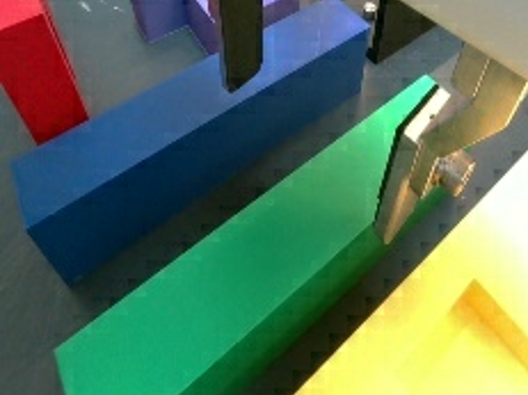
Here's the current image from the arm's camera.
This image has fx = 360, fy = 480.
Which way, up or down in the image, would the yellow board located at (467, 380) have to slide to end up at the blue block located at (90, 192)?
Up.
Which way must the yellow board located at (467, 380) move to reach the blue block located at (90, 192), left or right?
Left.
